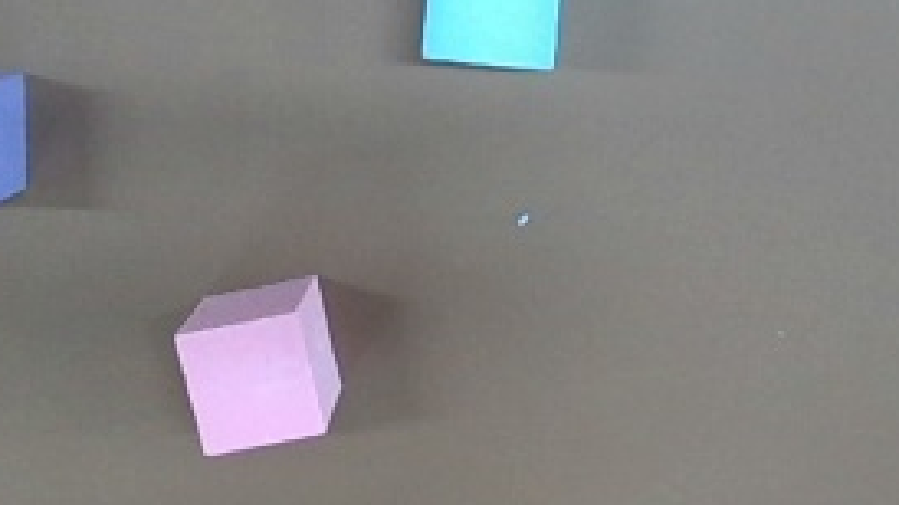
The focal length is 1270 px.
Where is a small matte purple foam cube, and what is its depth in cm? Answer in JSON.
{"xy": [254, 349], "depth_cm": 58.9}
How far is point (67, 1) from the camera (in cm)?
63.4
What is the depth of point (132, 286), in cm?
65.8
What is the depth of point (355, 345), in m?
0.66
